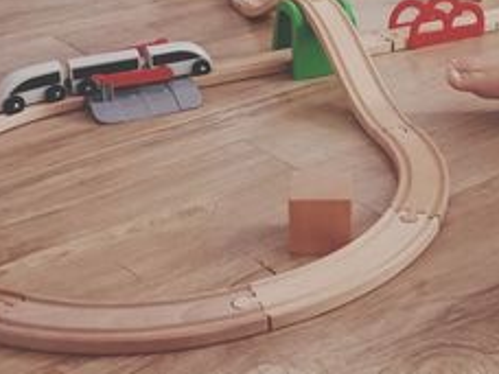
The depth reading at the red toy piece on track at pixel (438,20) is 2.02 m.
